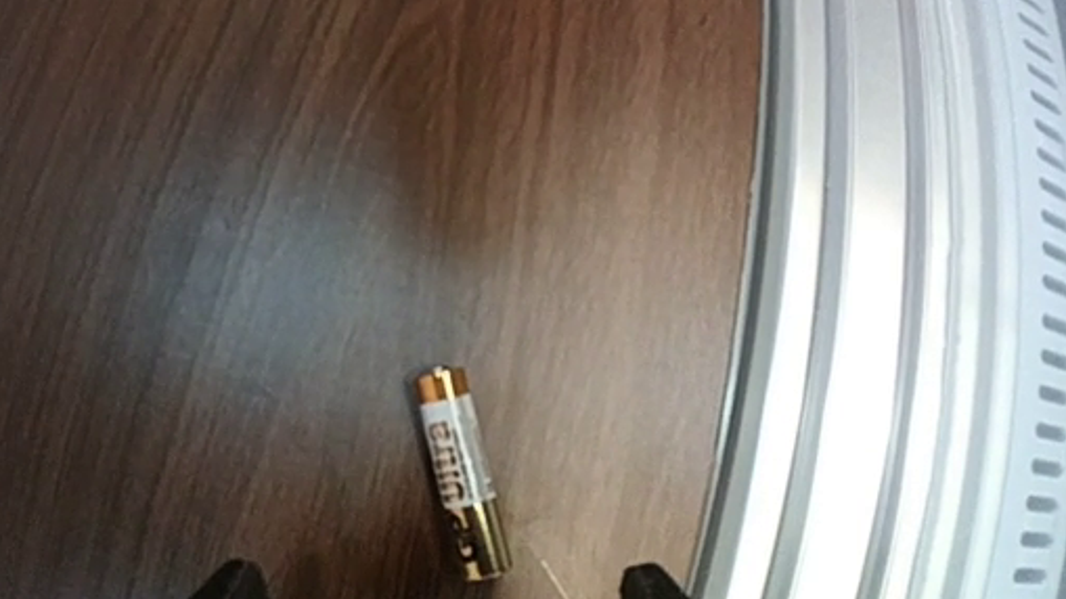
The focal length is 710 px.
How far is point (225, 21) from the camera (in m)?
0.160
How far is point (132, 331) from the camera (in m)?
0.141
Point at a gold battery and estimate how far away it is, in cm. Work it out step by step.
Position in the image: (451, 432)
Edges: (436, 479), (487, 467)
Size in the image = √((487 - 436)² + (479 - 467)²) = 52 px
Actual size ≈ 1.0 cm
Distance = focal length × actual size / size in the image = 710 × 1.0 / 52 = 13.7 cm
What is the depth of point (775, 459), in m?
0.145
